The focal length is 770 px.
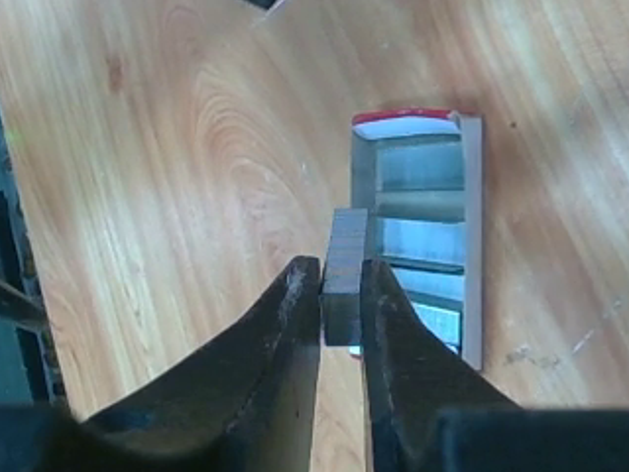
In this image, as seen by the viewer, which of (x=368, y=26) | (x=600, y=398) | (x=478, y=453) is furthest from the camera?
(x=368, y=26)

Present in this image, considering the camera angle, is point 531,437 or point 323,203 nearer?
point 531,437

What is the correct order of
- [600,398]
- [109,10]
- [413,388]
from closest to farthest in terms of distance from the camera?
[413,388], [600,398], [109,10]

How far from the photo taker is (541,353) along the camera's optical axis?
0.183 meters

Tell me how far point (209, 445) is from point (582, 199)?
13.2 centimetres

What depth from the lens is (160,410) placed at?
0.262ft

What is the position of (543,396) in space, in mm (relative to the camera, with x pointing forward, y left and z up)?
(183, -55, -38)

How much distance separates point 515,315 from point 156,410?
12.6 cm

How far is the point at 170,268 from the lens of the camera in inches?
11.88

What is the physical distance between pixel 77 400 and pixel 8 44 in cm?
18.7

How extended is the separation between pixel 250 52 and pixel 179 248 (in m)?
0.082

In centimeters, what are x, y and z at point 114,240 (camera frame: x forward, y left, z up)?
(33.3, 8.4, -0.2)

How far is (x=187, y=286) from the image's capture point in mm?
294

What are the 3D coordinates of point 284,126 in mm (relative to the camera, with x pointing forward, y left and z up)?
(247, 10, 35)

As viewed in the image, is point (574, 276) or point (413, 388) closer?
point (413, 388)

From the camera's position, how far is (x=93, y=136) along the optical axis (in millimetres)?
342

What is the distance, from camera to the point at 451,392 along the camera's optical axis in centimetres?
8.4

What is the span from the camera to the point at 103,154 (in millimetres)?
337

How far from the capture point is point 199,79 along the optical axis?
281 mm

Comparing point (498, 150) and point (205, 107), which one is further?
point (205, 107)

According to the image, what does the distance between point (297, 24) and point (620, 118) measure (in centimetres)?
11.3

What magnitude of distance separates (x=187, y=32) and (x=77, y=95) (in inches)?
3.56

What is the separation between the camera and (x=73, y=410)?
0.369 metres
